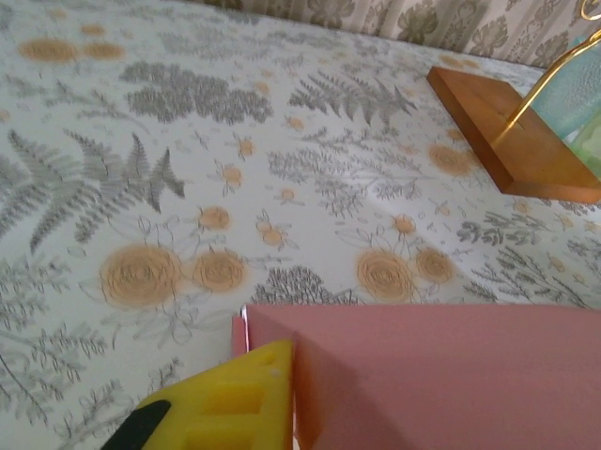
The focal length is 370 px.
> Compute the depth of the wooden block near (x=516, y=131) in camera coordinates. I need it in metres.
The wooden block near (x=516, y=131) sits about 0.397 metres away.
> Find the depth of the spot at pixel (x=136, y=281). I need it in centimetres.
It's roughly 19.3 centimetres from the lens.
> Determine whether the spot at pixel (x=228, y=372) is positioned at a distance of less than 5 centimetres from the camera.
No
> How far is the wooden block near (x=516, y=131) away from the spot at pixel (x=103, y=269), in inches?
About 16.4 inches.
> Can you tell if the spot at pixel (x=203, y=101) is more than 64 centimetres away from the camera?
No
